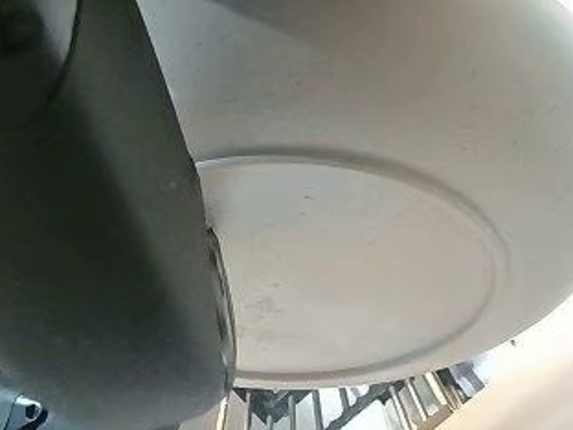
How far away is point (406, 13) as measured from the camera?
101mm

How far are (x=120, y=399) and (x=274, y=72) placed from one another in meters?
0.059

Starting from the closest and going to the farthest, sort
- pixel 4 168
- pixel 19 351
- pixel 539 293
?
1. pixel 4 168
2. pixel 19 351
3. pixel 539 293

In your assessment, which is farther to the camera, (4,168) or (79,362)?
(79,362)

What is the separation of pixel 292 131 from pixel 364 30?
0.022 meters

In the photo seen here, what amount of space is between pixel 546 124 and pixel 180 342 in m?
0.083

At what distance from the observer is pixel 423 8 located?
0.102m

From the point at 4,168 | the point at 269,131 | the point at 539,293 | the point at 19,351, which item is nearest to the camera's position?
the point at 4,168

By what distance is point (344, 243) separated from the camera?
0.447 feet

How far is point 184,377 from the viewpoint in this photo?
0.086 meters

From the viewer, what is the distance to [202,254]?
8.3cm

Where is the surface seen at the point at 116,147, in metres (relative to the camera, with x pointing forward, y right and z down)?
(0.060, -0.019, -0.007)

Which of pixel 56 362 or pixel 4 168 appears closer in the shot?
pixel 4 168

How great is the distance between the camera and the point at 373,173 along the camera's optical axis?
0.114 m

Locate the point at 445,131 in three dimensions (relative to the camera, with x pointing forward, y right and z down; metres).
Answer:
(0.111, 0.030, -0.017)

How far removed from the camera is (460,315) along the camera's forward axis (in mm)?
163

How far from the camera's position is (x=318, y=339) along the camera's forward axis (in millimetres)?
178

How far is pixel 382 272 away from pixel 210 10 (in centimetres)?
8.2

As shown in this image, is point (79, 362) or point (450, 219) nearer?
point (79, 362)

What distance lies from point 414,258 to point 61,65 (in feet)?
0.351

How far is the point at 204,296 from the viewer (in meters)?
0.085

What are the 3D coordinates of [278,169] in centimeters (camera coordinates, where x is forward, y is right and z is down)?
(11.1, -0.2, -0.9)

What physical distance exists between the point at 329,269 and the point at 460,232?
33 mm
